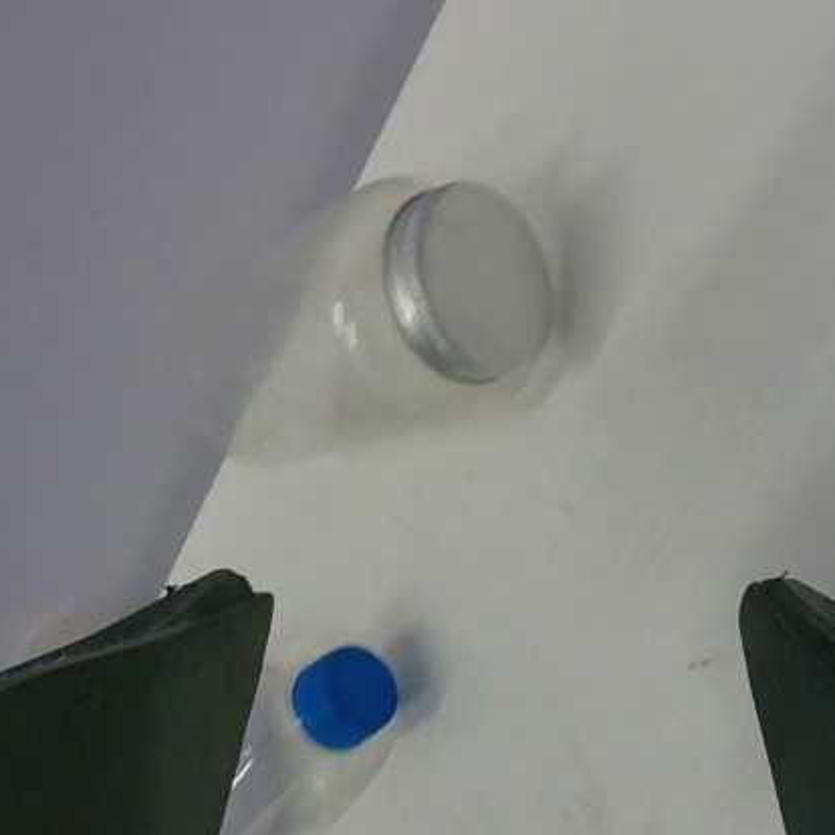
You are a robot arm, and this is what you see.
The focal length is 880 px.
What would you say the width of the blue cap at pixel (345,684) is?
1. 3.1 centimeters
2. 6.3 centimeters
1.
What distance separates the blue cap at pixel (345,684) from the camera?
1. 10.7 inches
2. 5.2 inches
1.
